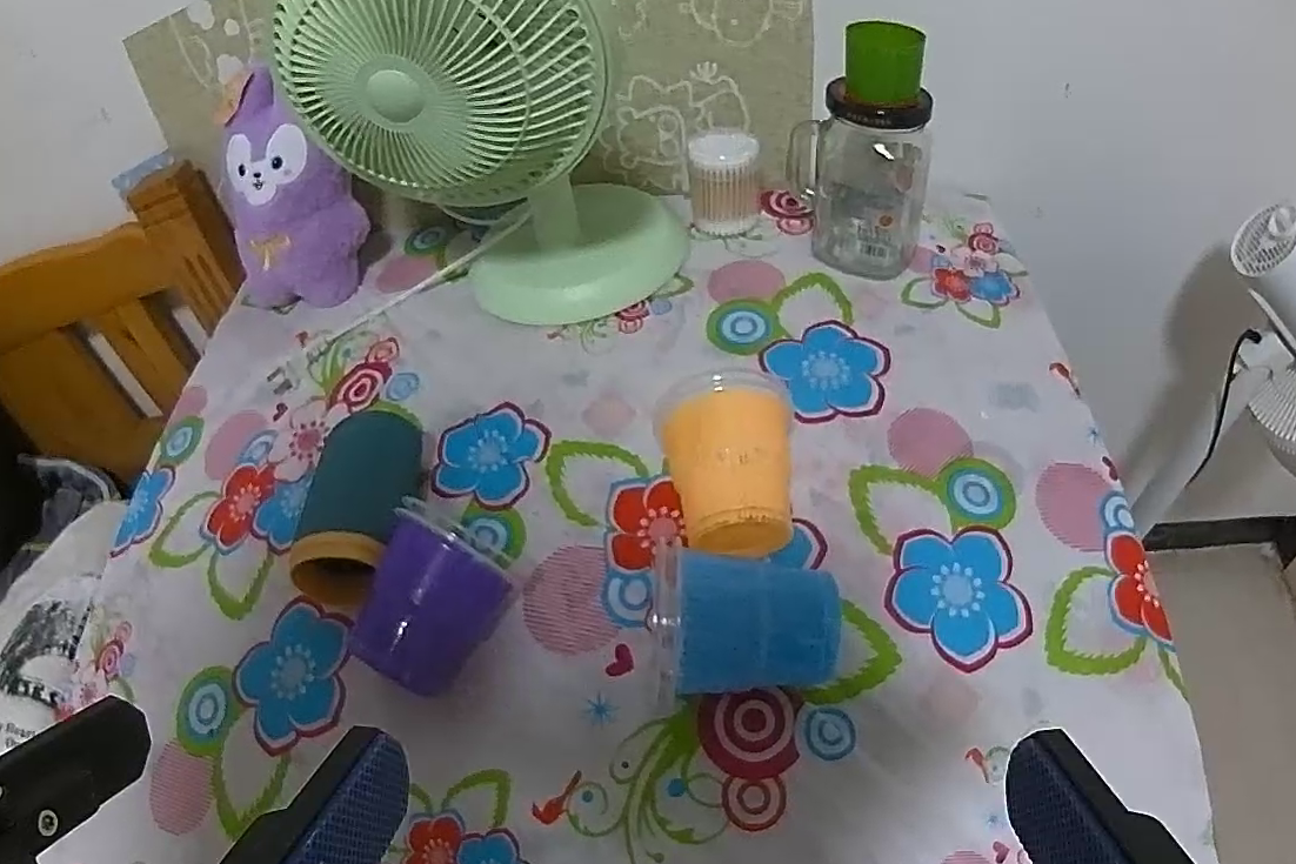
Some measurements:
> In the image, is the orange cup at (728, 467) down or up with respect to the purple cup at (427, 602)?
up
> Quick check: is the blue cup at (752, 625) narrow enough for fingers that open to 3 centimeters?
nope
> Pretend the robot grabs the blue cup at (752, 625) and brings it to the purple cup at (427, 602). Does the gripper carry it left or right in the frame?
left
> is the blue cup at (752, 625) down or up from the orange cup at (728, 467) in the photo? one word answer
down
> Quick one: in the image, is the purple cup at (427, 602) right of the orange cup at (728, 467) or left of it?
left
